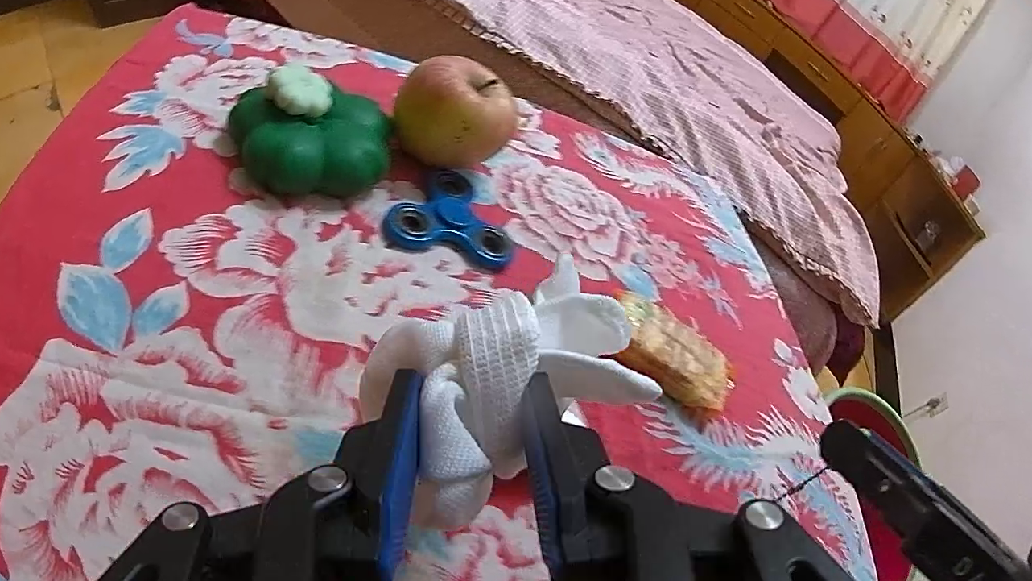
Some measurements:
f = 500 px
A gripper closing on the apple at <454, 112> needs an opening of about 6.7cm.
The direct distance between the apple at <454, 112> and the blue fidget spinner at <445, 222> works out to 6.1cm.
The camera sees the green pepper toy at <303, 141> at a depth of 23.3cm.
